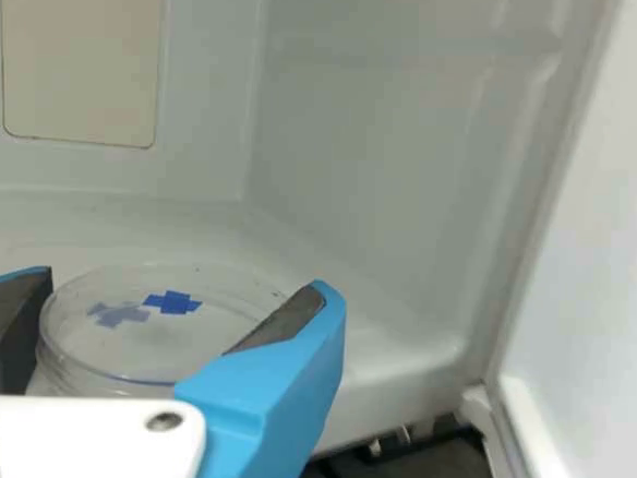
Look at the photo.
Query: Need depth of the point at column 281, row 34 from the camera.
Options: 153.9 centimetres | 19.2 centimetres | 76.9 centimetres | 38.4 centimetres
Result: 38.4 centimetres
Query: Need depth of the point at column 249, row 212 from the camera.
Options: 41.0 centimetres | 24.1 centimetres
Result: 41.0 centimetres
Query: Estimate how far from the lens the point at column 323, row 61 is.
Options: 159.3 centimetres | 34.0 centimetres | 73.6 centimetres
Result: 34.0 centimetres
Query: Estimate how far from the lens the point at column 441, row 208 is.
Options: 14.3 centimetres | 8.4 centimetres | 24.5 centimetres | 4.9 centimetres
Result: 24.5 centimetres
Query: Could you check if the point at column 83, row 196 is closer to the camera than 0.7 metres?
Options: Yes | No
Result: Yes
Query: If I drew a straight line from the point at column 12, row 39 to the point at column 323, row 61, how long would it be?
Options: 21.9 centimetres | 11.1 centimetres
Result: 21.9 centimetres
